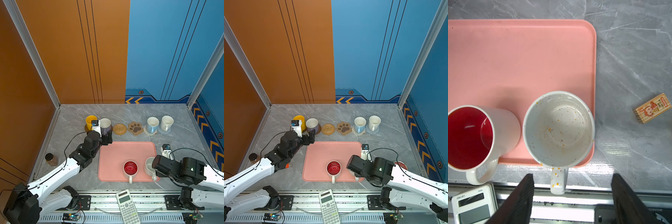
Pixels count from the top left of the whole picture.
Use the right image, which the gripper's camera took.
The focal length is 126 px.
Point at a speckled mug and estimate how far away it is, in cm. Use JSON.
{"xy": [558, 130], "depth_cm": 24.1}
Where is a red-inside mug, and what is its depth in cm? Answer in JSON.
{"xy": [465, 137], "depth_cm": 21.2}
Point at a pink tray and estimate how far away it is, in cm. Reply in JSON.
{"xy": [497, 58], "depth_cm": 26.5}
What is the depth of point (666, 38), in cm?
25.4
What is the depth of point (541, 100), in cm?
15.9
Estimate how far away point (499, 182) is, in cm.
25.4
